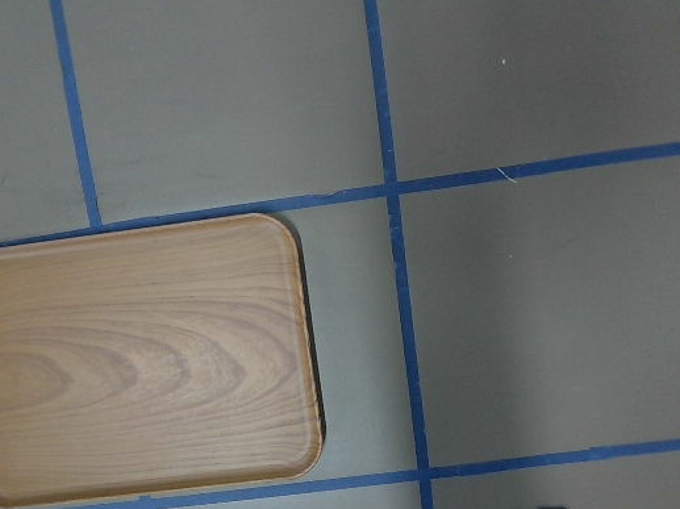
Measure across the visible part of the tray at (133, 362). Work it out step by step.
Physical span ≈ 22.5 cm
Edge pixels: (108, 234), (143, 492)
Span in pixels = √((143 - 108)² + (492 - 234)²) = 260 px
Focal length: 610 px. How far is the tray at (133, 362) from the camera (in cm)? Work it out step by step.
Distance = focal length × physical span / span in pixels = 610 × 22.5 / 260 = 52.8 cm
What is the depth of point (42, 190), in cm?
50.2
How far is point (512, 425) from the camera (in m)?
0.511
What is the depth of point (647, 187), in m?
0.480
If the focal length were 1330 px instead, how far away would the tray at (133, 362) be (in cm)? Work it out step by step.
Distance = focal length × physical span / span in pixels = 1330 × 22.5 / 260 = 115.1 cm
